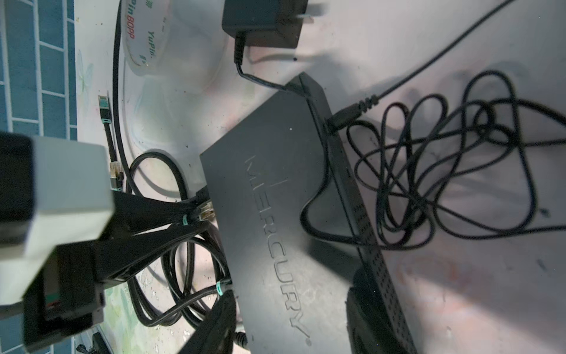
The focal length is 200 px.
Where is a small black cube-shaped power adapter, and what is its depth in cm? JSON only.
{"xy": [266, 21], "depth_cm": 11.6}
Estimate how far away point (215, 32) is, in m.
0.159
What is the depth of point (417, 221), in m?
0.102
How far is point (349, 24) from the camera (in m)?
0.114
